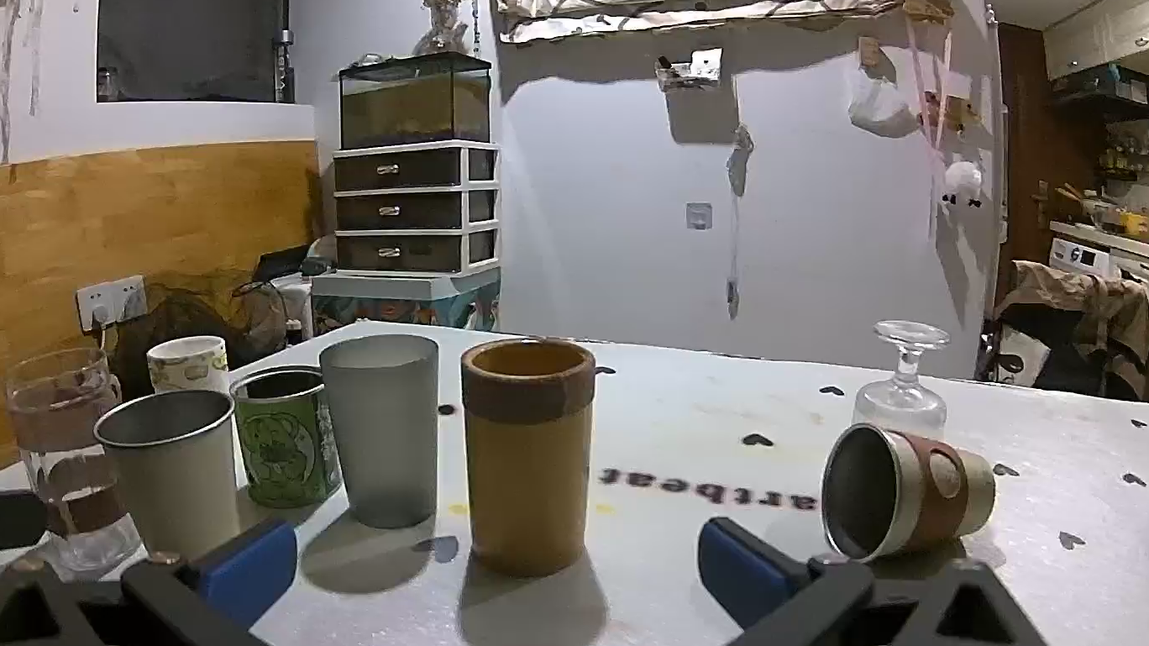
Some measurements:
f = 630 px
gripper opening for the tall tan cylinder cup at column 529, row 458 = 7 centimeters.
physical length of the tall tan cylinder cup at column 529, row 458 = 14 centimeters.
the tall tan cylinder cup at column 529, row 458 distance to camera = 31 centimeters.
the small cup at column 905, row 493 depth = 28 centimeters.
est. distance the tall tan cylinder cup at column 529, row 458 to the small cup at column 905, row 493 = 20 centimeters.
